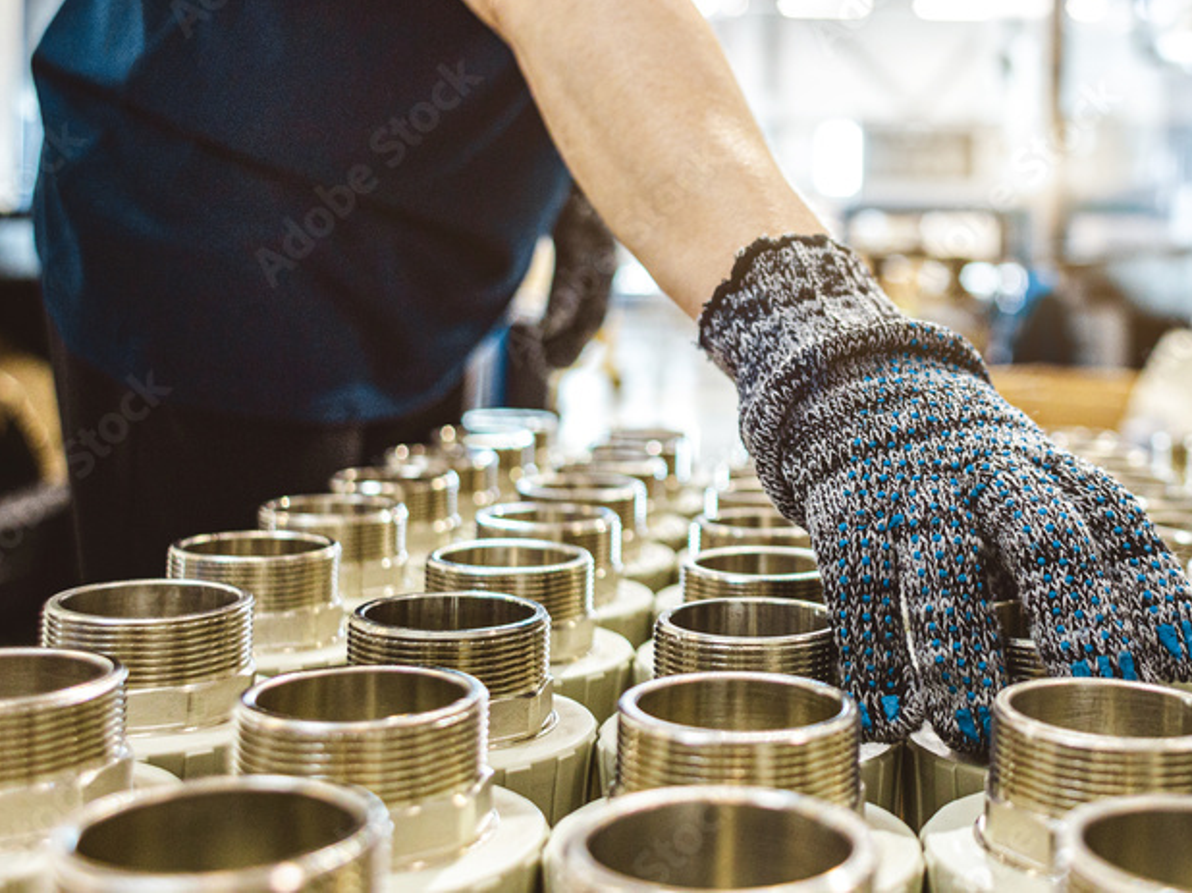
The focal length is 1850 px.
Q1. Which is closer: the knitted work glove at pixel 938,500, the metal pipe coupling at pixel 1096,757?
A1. the metal pipe coupling

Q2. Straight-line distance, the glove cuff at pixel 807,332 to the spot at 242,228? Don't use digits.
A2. sixteen inches

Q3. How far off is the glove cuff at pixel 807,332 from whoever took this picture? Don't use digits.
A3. twenty-three inches

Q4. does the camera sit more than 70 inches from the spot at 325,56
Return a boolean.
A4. false

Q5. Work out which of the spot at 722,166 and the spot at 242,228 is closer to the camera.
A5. the spot at 722,166

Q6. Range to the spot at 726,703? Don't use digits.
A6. twenty inches

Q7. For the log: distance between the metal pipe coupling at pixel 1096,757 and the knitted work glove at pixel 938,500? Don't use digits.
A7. four inches

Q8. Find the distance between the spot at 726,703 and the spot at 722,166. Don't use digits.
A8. eight inches

